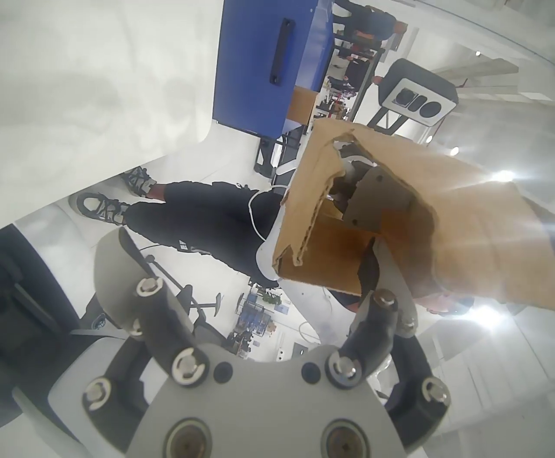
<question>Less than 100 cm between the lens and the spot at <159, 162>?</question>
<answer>no</answer>
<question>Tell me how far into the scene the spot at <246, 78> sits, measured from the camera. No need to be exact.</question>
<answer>54 cm</answer>
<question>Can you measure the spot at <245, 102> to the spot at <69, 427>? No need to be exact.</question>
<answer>77 cm</answer>
